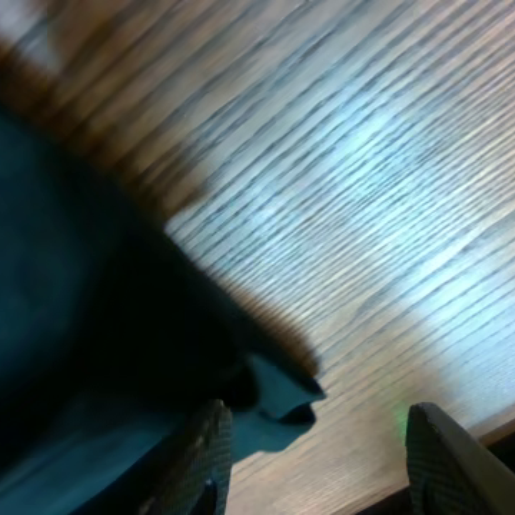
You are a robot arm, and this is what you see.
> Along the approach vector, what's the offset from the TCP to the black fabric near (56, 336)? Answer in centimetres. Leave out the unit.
4.6
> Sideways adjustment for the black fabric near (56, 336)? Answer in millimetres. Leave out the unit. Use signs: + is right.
-80
